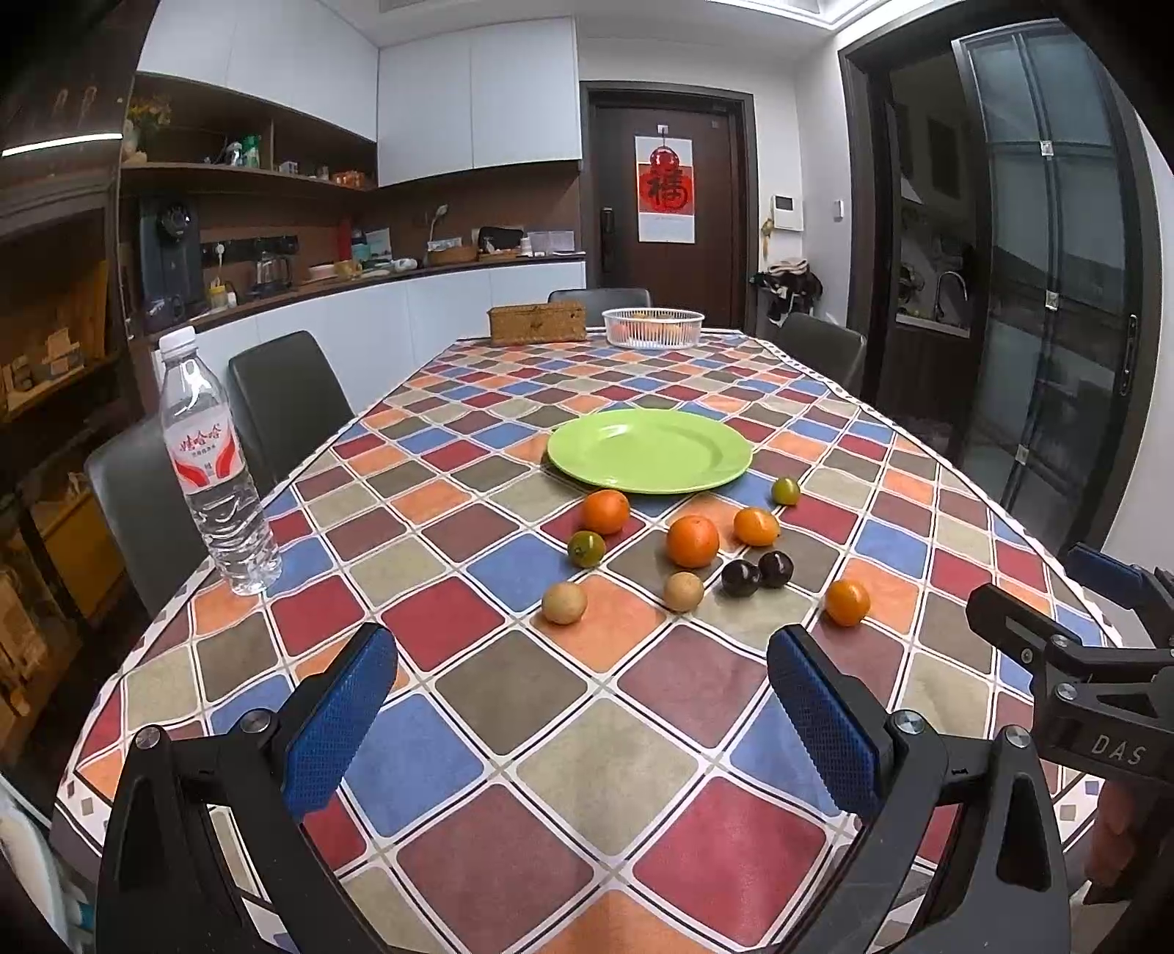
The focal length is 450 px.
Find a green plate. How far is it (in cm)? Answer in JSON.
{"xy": [637, 452], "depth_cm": 49.4}
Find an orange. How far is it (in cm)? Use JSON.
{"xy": [690, 544], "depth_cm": 31.3}
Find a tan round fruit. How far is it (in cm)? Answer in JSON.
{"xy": [564, 601], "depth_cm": 27.4}
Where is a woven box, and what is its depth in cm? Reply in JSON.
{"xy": [560, 319], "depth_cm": 110.1}
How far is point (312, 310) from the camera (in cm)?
118.2
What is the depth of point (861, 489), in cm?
41.7
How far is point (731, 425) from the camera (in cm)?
57.7
